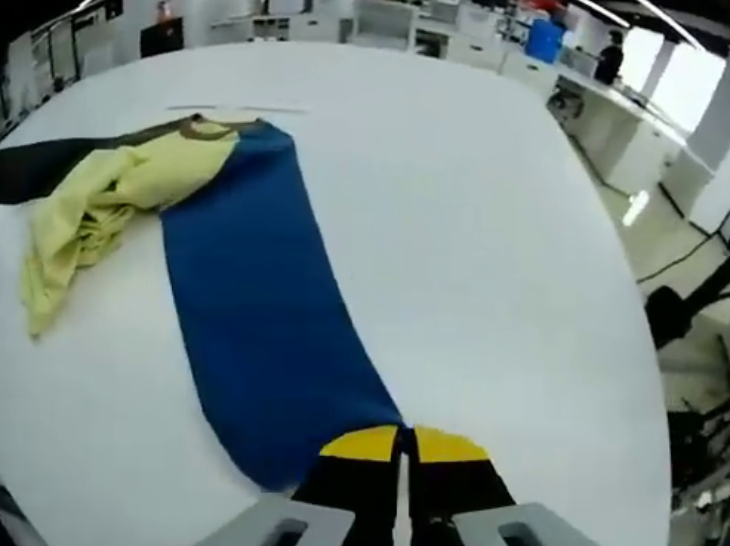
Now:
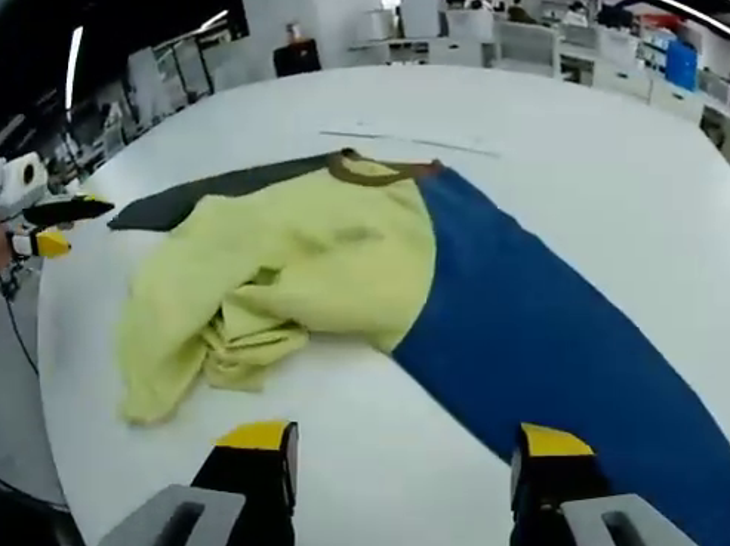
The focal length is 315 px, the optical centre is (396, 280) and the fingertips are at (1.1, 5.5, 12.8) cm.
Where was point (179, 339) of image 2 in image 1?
[64, 242]
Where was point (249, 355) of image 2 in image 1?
[110, 227]
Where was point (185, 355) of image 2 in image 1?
[68, 251]
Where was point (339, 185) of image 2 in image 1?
[184, 143]
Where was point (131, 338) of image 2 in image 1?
[29, 260]
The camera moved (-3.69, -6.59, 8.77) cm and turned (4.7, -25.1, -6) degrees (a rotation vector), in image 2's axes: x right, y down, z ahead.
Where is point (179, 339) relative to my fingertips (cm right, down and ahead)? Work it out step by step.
In image 1: (64, 242)
Lens distortion: too large to triangulate
Estimated depth ≈ 15.4 cm
Right of the camera ≈ -13.0 cm
Down from the camera ≈ 3.5 cm
Offset = (right, down, depth) − fingertips = (-13.0, 3.5, 15.4) − (1.1, 5.5, 12.8) = (-14.1, -2.0, 2.6) cm
Between the fingers? no
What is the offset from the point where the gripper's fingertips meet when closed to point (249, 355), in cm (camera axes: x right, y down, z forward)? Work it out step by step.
In image 1: (110, 227)
Lens distortion: too large to triangulate
Estimated depth ≈ 16.3 cm
Right of the camera ≈ -8.4 cm
Down from the camera ≈ 4.3 cm
Offset = (right, down, depth) − fingertips = (-8.4, 4.3, 16.3) − (1.1, 5.5, 12.8) = (-9.5, -1.2, 3.5) cm
Between the fingers? no
